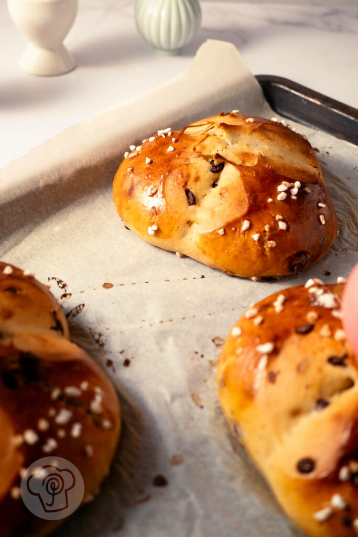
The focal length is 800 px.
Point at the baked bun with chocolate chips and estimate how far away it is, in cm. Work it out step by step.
Location: (229, 196)
Opposite edges: (116, 173), (335, 217)
Span in the image = √((335 − 116)² + (217 − 173)²) = 223 px
Actual span ≈ 11.5 cm
Distance = focal length × actual span ÷ span in the image = 800 × 11.5 ÷ 223 = 41.3 cm
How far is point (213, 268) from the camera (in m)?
0.418
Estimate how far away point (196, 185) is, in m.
0.409
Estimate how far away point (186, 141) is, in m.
0.428
